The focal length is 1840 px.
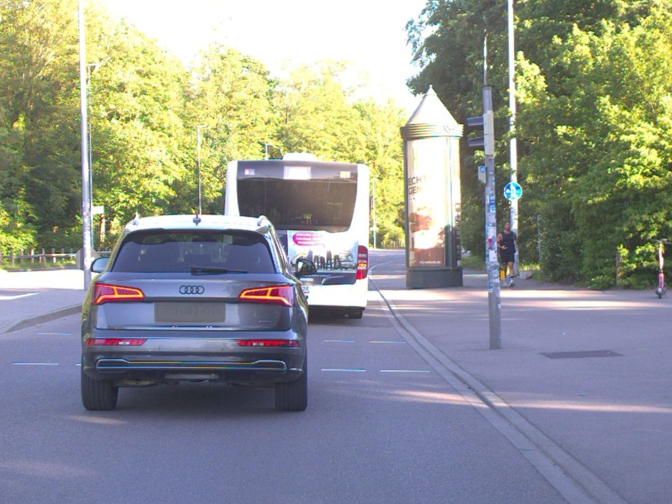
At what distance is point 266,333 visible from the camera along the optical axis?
14.2 meters

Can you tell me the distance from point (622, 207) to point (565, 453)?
108 feet

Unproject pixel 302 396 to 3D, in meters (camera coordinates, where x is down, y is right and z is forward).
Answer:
(1.15, -0.27, 14.77)

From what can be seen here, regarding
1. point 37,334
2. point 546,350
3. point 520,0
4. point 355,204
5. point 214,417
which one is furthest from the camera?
point 520,0

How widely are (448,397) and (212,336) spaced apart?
9.79ft

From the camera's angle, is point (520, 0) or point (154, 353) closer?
point (154, 353)

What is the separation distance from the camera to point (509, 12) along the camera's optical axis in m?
69.2

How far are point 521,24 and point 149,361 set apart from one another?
55.4 meters

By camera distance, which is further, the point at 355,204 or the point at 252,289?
the point at 355,204

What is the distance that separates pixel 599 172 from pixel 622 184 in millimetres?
1700

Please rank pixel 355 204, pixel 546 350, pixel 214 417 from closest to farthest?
1. pixel 214 417
2. pixel 546 350
3. pixel 355 204

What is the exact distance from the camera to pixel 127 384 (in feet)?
48.8

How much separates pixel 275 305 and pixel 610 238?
31885mm

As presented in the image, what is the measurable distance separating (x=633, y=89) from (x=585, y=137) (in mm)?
1751

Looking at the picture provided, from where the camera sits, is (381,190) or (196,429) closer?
(196,429)

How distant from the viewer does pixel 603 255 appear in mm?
45647

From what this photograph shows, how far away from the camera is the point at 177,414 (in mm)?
14503

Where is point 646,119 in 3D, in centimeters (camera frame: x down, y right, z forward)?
(-326, 767, 4578)

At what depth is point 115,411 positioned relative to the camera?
14.9 metres

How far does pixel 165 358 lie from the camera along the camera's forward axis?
14.1 meters

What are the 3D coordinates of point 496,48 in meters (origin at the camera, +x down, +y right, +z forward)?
(-8.68, 6.87, 79.33)

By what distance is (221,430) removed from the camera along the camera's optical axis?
13571mm

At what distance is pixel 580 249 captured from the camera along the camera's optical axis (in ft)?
164
